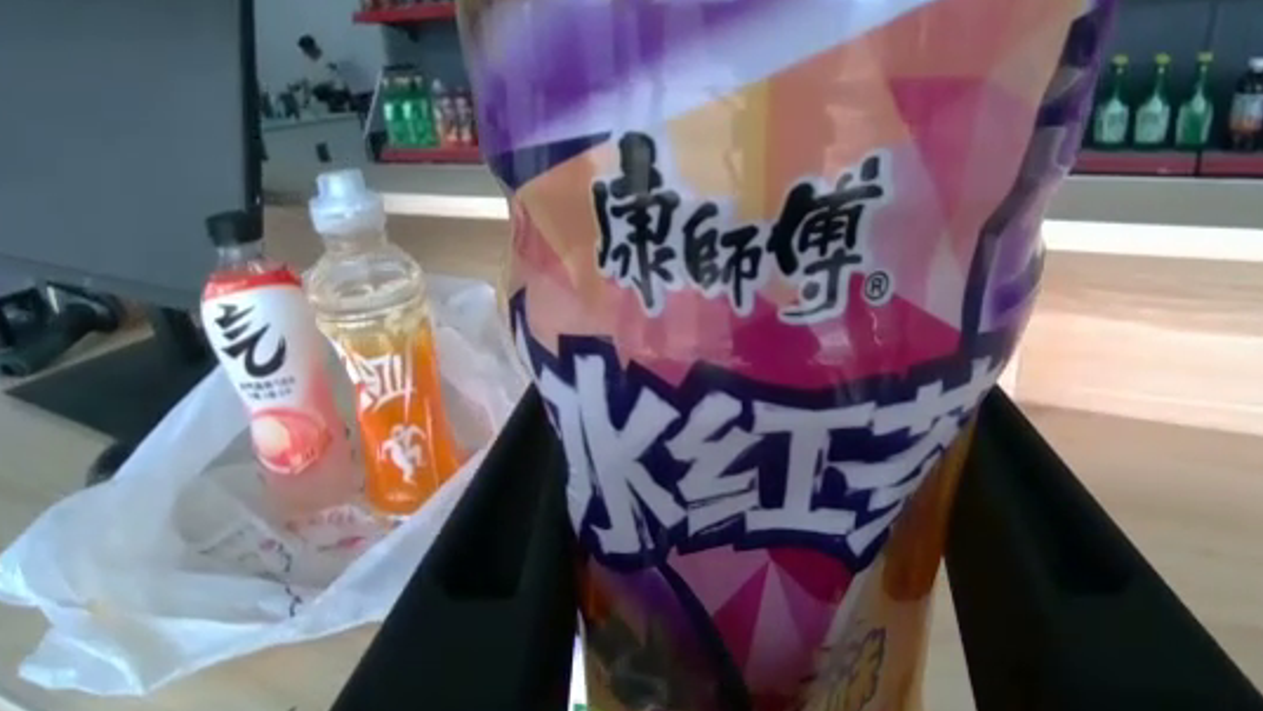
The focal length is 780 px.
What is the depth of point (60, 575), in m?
0.415
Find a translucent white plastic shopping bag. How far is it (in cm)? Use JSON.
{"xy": [173, 585], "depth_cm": 45.1}
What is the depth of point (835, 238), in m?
0.068
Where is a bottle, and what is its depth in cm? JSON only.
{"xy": [366, 286], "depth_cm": 44.7}
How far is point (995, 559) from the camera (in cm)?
9.2
